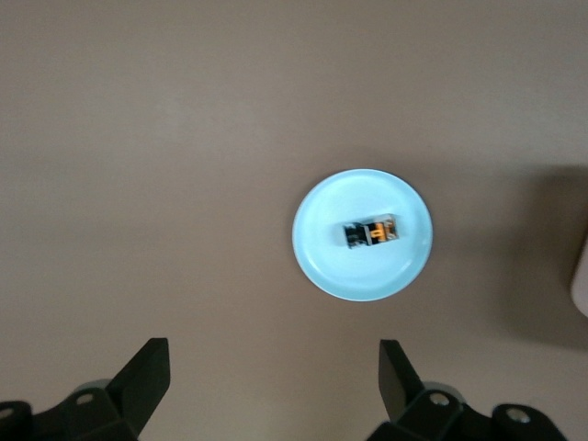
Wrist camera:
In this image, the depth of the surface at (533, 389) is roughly 53.2 cm.
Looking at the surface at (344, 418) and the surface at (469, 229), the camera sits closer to the surface at (469, 229).
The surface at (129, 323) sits 56.2 cm from the camera.
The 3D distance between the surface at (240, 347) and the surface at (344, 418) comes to 20.4 cm.
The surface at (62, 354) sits 58.4 cm from the camera.
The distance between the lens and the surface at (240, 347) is 55.6 cm.
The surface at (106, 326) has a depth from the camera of 56.6 cm.
